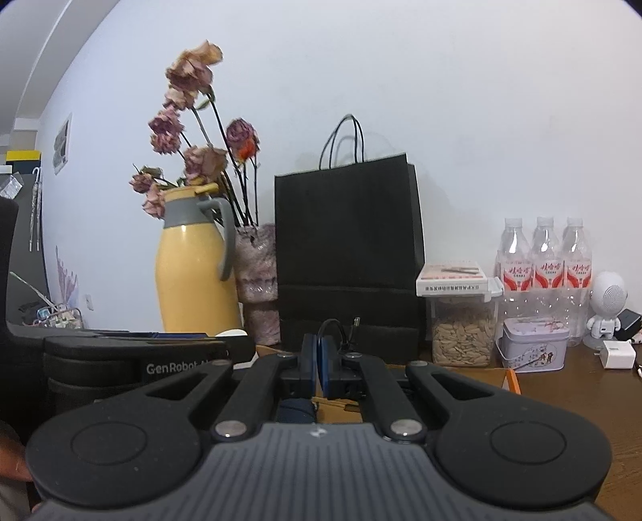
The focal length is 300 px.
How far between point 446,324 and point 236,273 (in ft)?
1.254

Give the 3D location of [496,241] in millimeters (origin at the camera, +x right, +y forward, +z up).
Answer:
(316, 471, 47)

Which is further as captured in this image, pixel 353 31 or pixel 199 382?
pixel 353 31

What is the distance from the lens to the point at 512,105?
0.405 m

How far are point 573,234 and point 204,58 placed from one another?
659 millimetres

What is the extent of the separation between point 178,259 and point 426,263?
429mm

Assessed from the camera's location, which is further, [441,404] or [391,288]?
[391,288]

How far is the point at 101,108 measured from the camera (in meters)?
0.983

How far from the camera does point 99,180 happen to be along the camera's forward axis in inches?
40.47

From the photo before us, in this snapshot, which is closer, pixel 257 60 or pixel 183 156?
pixel 183 156

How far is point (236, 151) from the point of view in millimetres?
460

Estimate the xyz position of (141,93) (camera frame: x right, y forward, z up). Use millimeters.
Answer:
(-666, 833, 650)

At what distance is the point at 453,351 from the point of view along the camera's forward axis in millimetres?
415

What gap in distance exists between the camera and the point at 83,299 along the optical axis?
129.5 cm

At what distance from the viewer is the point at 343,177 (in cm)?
47.0

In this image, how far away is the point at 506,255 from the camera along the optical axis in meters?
0.437

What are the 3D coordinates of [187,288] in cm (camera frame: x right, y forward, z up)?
(-20.5, 43.0, -3.2)

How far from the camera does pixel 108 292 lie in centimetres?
111.0

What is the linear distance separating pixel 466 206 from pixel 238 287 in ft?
1.471

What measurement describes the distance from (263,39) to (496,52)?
55.4 cm

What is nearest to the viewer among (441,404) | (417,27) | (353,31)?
(441,404)

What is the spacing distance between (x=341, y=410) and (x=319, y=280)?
233 mm

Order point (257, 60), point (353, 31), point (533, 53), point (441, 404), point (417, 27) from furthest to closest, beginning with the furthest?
point (257, 60), point (353, 31), point (417, 27), point (533, 53), point (441, 404)
